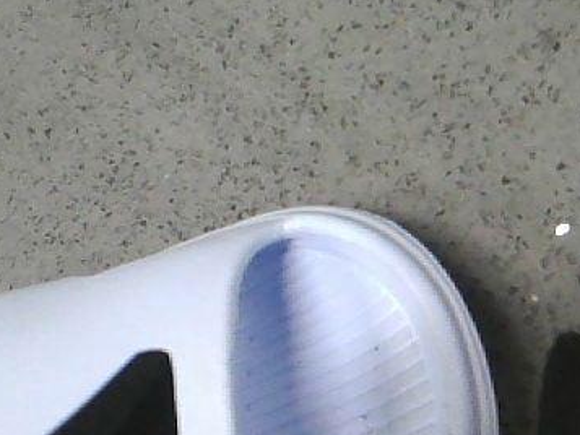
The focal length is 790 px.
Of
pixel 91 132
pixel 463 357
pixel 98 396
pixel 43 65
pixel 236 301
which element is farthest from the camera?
pixel 43 65

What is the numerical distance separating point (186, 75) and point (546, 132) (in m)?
0.136

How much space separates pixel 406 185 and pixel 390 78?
0.117 ft

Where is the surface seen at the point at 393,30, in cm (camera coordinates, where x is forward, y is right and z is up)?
(23.3, 3.1, 5.6)

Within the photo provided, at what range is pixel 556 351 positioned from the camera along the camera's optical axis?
0.107m

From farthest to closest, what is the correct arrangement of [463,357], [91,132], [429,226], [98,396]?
[91,132] → [429,226] → [463,357] → [98,396]

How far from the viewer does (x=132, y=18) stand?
31.1 cm

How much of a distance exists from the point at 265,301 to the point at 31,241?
0.439ft

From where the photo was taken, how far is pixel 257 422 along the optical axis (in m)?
0.170

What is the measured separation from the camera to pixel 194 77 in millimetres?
277

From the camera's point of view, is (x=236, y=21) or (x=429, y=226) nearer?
(x=429, y=226)

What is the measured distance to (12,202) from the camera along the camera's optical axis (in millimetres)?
310

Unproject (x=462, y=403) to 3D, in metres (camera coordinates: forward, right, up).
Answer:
(0.151, 0.033, -0.035)

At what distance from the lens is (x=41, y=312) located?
20.2 centimetres

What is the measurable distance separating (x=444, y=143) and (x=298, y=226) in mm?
47

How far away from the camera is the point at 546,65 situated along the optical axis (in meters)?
0.199

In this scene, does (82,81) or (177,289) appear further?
(82,81)

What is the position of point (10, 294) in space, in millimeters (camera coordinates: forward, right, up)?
(215, -72, -20)

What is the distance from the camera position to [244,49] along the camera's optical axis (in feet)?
0.878

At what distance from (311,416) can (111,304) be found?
2.13 inches

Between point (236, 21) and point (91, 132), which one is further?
point (91, 132)

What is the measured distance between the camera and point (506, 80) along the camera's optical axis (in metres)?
0.204

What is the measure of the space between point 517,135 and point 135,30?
16.8 cm
